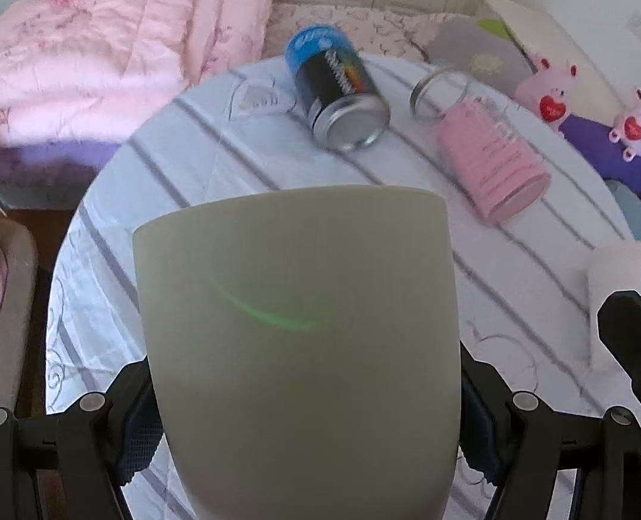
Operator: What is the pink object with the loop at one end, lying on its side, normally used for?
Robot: Holding drinks
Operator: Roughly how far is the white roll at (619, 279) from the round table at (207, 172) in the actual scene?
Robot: 33.6 cm
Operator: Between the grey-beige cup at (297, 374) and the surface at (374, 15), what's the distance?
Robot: 153.5 cm
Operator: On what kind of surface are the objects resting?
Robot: They are on a round table covered with a pale cloth patterned with dark stripes.
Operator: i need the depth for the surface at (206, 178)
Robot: 26.9 cm
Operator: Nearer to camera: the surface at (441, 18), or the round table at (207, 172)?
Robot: The round table at (207, 172)
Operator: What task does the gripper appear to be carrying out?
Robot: The gripper appears to be grasping or holding a large, pale cup-like container.
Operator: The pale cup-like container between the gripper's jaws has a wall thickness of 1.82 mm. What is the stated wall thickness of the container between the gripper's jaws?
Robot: 1.82 mm
